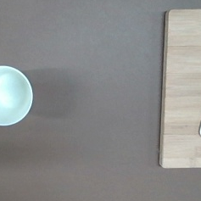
[request] Please determine how far apart point [29, 196] and point [175, 46] are. Measure in cm.
[reply] 32 centimeters
[request] Can you tell how far point [66, 100] is from the camera in cm?
[reply] 50 centimeters
[request] Please tell me the depth of point [175, 46] as seen from the camera. Measure in cm.
[reply] 50 centimeters
[request] Give the depth of point [145, 16] relative to the camera. Measure in cm.
[reply] 50 centimeters
